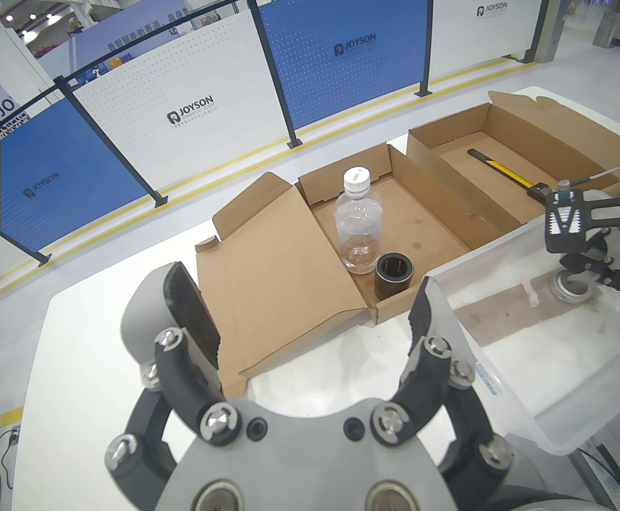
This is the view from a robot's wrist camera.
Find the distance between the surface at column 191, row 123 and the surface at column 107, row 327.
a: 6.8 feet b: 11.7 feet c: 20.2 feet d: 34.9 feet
a
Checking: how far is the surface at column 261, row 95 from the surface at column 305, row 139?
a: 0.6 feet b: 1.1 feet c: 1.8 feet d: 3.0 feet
c
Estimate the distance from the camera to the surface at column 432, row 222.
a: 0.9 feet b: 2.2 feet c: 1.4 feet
c
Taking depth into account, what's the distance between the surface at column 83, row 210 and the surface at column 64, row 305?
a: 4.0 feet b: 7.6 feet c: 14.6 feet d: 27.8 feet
b
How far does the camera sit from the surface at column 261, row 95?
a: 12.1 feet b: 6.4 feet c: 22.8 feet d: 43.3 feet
b
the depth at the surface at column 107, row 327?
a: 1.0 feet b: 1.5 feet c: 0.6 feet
b
